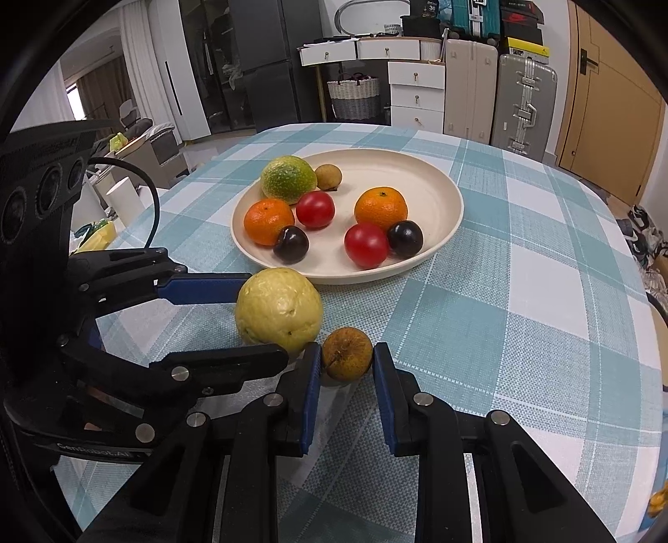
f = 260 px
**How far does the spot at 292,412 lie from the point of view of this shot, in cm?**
7.5 cm from the camera.

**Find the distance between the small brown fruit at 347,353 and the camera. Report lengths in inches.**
It's 4.5 in away.

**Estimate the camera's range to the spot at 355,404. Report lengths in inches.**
5.0 in.

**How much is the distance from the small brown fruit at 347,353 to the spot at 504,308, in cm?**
About 11.6 cm.

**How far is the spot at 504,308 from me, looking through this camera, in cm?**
Depth: 15.3 cm.

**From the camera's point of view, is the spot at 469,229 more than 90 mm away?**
yes

